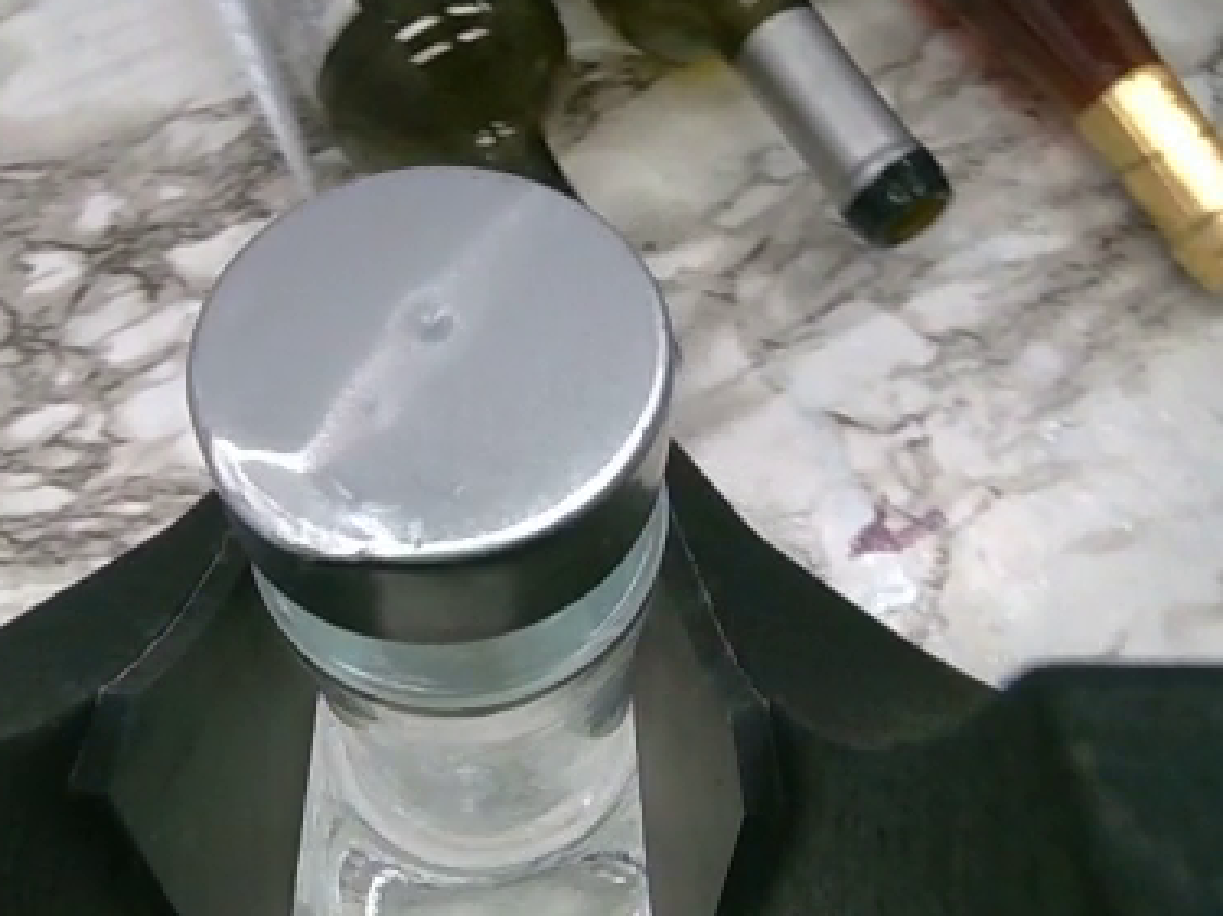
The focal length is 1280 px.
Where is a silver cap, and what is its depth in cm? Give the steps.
Pixel: (435, 356)
Endpoints: (194, 405), (666, 405)
Apparent size = 666 − 194 = 472 px
True size ≈ 3.1 cm
Depth = focal length × true size / apparent size = 1280 × 3.1 / 472 = 8.4 cm
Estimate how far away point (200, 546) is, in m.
0.10
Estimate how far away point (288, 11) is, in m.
0.35
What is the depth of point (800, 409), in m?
0.36
